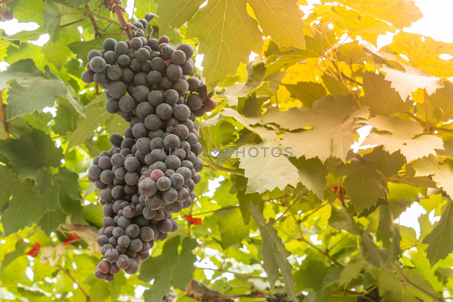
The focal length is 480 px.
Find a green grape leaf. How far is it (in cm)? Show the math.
Position in the image: (324, 128)
Edges: (282, 145), (367, 109)
Size in the image = √((367 - 282)² + (145 - 109)²) = 92 px
Real size ≈ 10.2 cm
Distance = focal length × real size / size in the image = 480 × 10.2 / 92 = 53.2 cm
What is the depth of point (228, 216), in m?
0.73
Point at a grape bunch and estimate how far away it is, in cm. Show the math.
Position in the image: (146, 145)
Edges: (133, 273), (153, 14)
Size in the image = √((153 - 133)² + (273 - 14)²) = 260 px
Real size ≈ 23.8 cm
Distance = focal length × real size / size in the image = 480 × 23.8 / 260 = 43.9 cm
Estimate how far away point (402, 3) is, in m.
0.55
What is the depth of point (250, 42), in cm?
46.0
